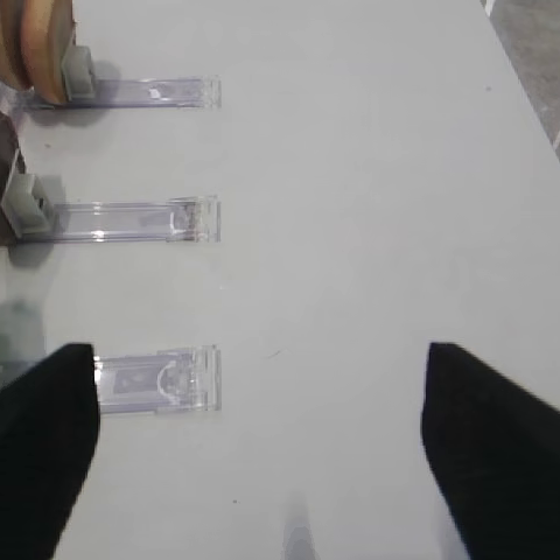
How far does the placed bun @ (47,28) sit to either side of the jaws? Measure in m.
Roughly 0.153 m left for the placed bun @ (47,28).
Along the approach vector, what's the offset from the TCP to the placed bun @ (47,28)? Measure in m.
About 0.344 m along the axis.
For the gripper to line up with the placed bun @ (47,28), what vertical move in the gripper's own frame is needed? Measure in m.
Go 0.072 m up.
